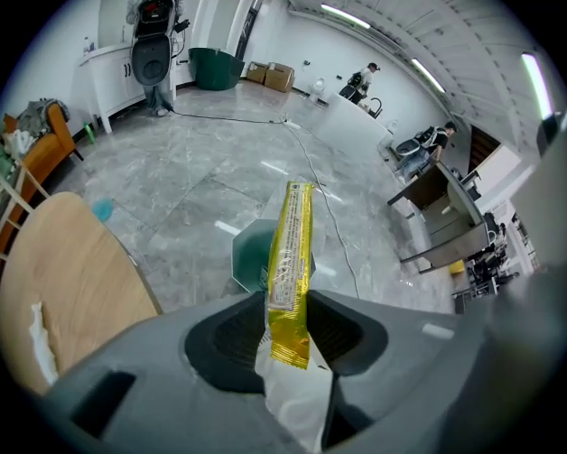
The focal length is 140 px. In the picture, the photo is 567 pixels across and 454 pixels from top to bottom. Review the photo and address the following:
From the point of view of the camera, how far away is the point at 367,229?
3.271ft

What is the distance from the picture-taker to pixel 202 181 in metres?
0.692

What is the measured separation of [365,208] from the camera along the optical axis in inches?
44.43

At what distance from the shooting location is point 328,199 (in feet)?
3.244

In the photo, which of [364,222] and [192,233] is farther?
[364,222]

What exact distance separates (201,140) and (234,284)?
1051 mm

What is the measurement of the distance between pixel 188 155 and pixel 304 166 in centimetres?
89.5

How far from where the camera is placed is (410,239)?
4.064 feet

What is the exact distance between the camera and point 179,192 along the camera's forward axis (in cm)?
61.3

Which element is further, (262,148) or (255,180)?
(262,148)

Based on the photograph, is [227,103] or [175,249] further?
[227,103]

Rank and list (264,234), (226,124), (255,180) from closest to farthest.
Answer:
(264,234) < (255,180) < (226,124)

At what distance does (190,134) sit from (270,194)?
0.857 metres

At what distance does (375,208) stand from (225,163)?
1.379 metres

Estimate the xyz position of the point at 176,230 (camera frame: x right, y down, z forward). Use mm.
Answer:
(-489, 19, 533)

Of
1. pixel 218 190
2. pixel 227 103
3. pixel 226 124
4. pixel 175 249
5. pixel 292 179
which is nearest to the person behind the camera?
pixel 175 249

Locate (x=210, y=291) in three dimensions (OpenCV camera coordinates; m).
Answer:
(-0.291, 0.259, 0.483)

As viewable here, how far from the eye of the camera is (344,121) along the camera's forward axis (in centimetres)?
126.7

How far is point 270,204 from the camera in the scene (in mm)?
782

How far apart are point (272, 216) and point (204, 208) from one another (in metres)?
0.357

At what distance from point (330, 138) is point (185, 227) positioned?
5.909 feet

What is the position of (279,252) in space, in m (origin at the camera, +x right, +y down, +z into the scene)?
(-0.003, 0.022, 0.115)

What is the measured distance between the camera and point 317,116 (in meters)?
2.178
